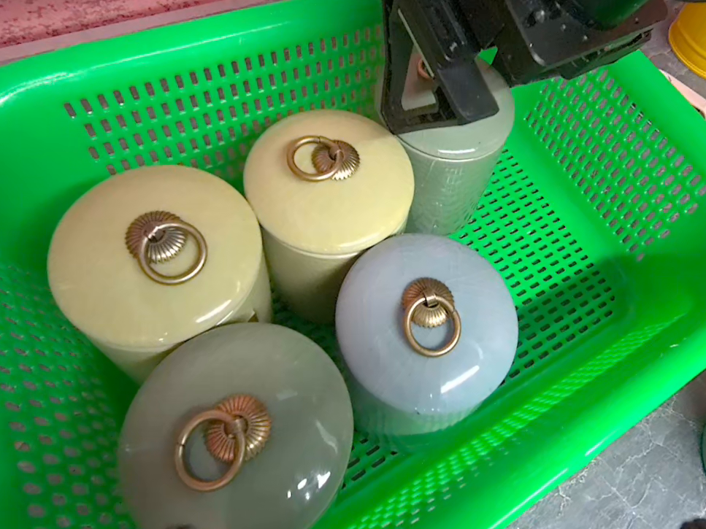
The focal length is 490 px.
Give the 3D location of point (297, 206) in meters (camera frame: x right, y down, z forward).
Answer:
(-0.023, -0.025, 0.234)

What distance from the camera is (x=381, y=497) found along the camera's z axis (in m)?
0.251

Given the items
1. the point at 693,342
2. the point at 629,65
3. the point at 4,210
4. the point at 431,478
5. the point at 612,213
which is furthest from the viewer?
the point at 612,213

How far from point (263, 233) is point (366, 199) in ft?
0.162

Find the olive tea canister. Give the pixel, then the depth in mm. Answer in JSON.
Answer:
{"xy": [272, 379], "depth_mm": 193}

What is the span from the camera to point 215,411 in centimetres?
17.9

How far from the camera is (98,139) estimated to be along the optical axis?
28.2 centimetres

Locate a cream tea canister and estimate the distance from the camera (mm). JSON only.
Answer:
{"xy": [325, 204], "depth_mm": 234}

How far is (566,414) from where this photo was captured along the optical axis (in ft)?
0.639

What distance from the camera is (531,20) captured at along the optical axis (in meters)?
0.171

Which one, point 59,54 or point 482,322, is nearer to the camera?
point 482,322

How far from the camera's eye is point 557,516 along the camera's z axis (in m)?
0.254

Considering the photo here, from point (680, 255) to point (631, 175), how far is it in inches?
2.33

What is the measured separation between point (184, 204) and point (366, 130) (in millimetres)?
92

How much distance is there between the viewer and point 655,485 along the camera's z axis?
261 mm

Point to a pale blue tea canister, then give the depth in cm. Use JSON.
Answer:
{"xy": [387, 363], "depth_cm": 20.1}

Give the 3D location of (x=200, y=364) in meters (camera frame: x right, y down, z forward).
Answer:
(-0.054, 0.035, 0.195)

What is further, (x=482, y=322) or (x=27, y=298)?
(x=27, y=298)

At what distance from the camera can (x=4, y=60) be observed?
1.294 ft

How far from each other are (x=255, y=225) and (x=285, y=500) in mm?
109
